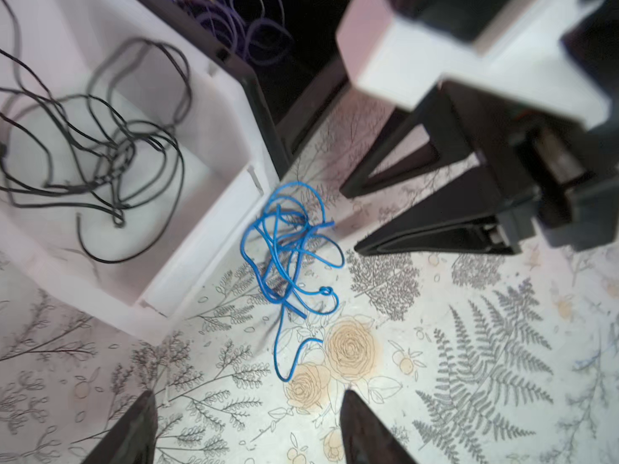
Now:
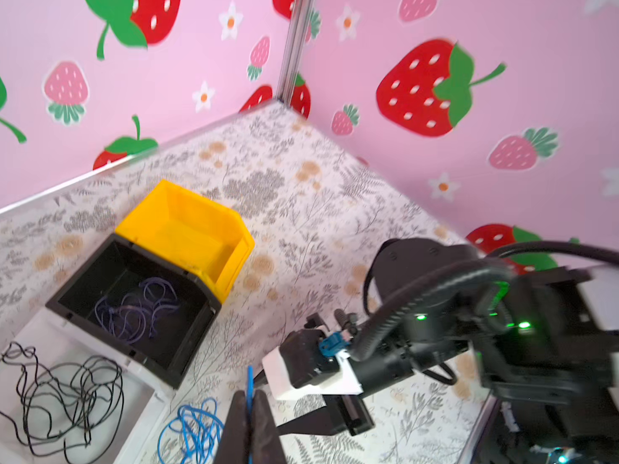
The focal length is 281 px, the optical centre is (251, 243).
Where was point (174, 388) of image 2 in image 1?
[278, 174]
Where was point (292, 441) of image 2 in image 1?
[444, 308]
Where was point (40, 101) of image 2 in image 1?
out of view
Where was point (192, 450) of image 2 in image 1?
[288, 282]
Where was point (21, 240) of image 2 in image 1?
out of view
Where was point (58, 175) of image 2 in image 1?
out of view
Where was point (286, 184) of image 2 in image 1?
out of view
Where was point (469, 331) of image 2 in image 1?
moved
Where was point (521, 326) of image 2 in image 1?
out of view
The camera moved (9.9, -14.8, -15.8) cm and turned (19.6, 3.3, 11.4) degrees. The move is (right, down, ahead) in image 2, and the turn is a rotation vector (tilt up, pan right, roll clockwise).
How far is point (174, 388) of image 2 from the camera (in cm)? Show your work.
Same point in image 1: (278, 174)
Lens distortion: small, but non-square pixels can throw off triangulation
Depth by eye ~ 34.6 cm
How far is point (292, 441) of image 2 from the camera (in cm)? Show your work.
Same point in image 1: (444, 308)
Lens distortion: small, but non-square pixels can throw off triangulation
Depth by eye ~ 36.2 cm
